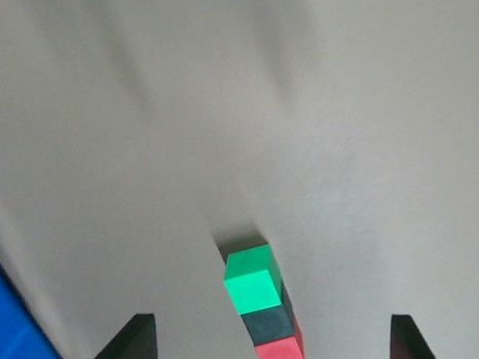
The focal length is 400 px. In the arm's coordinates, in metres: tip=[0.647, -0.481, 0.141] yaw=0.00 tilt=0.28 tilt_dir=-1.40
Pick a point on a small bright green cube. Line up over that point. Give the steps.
Small bright green cube: pixel (253, 280)
Going straight down, the gripper lands at: (274, 201)
Error right in the picture ≈ -0.016 m
Error up in the picture ≈ -0.035 m
Picture right, in the arm's axes = (cos(yaw), sin(yaw)) = (cos(0.00), sin(0.00)) = (1.000, 0.000)
Picture up, in the arm's axes = (-sin(yaw), cos(yaw)) = (0.000, 1.000)
Move = error right * picture right + error up * picture up = -0.016 * (1.000, 0.000) + (-0.035) * (0.000, 1.000) = (-0.016, -0.035) m
Goal = tip + move = (0.647, -0.481) + (-0.016, -0.035) = (0.631, -0.516) m
Distance to move = sqrt((-0.016)^2 + (-0.035)^2) = 0.038 m
Lined up already (within 0.02 m)? 0.038 >= 0.02, so no
